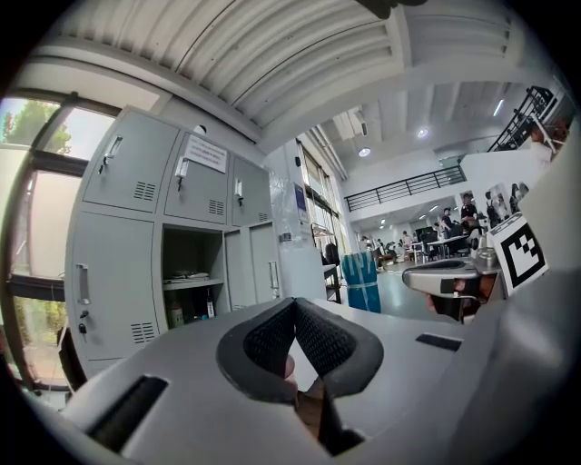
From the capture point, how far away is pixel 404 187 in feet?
16.207

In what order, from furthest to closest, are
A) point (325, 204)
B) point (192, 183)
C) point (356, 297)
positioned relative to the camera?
point (325, 204)
point (356, 297)
point (192, 183)

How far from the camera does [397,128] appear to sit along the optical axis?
3.852 m

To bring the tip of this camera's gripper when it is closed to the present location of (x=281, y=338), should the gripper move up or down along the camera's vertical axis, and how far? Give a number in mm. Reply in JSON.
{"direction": "down", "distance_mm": 21}

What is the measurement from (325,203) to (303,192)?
1999 mm

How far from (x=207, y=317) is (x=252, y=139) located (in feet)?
6.099

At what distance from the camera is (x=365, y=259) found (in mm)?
1556

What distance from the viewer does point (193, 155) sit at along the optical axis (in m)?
0.483

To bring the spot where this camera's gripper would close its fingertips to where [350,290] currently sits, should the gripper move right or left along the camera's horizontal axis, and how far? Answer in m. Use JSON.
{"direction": "right", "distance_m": 0.752}

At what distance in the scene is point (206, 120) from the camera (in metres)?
1.001

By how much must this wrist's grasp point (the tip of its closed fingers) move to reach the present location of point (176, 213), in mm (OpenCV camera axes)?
(-421, -118, 296)

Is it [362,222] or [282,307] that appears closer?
[282,307]

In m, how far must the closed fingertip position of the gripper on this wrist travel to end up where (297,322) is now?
0.023

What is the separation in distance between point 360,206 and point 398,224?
6.518 ft

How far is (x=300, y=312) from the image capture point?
0.299 feet

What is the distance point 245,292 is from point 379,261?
19.005 ft

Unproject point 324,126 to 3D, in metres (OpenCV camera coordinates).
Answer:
(1.154, -3.691, 4.048)

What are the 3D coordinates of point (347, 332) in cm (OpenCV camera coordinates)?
(2.8, 5.1, 5.7)

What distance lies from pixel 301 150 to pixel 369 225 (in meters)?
4.585

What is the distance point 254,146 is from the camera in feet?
5.170

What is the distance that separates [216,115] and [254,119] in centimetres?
51.7

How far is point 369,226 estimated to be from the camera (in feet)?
19.870

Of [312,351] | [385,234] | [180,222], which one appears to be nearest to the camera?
[312,351]

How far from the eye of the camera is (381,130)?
4101mm

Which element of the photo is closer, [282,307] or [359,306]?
[282,307]

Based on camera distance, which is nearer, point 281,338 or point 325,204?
point 281,338

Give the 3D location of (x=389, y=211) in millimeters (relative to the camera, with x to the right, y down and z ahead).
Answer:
(4283, -900, 5198)
